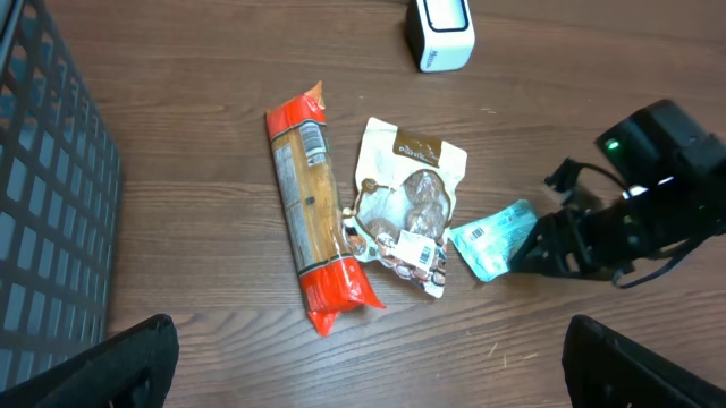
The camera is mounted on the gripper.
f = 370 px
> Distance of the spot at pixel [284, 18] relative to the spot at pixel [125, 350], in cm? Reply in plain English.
A string stretched from the spot at pixel [125, 350] to the spot at pixel [284, 18] would measure 62.4 cm.
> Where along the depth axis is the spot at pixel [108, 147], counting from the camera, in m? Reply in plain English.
From where the picture was taken, the spot at pixel [108, 147] is about 0.378 m away.
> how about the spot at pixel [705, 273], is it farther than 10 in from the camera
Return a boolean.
true
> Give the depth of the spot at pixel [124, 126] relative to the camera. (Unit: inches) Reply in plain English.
In camera coordinates, the spot at pixel [124, 126] has a depth of 18.4 in.
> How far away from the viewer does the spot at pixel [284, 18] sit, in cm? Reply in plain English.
The spot at pixel [284, 18] appears at a camera distance of 59.6 cm.
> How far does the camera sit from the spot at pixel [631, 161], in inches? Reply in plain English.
The estimated depth of the spot at pixel [631, 161] from the camera is 13.6 in.
